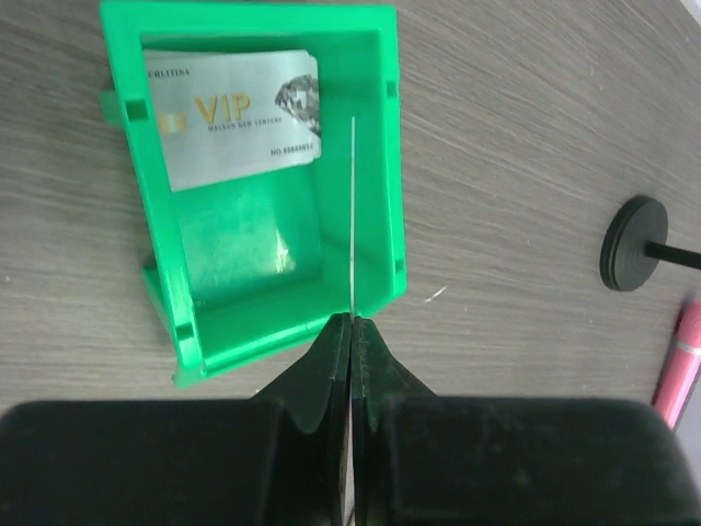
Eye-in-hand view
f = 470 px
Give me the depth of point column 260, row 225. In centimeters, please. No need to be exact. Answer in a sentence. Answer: The estimated depth of point column 260, row 225 from the camera is 29 centimeters.
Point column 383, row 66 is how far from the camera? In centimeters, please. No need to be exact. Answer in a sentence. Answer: Seen from the camera, point column 383, row 66 lies at a depth of 21 centimeters.
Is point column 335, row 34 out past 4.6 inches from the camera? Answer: yes
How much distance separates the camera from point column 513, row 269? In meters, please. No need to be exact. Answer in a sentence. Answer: Relative to the camera, point column 513, row 269 sits at a depth of 0.43 meters.
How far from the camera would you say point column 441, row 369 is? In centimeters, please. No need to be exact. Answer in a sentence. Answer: The z-distance from the camera to point column 441, row 369 is 42 centimeters.
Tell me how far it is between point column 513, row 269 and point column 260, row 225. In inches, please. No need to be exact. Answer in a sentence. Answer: Point column 260, row 225 lies at a distance from point column 513, row 269 of about 10 inches.
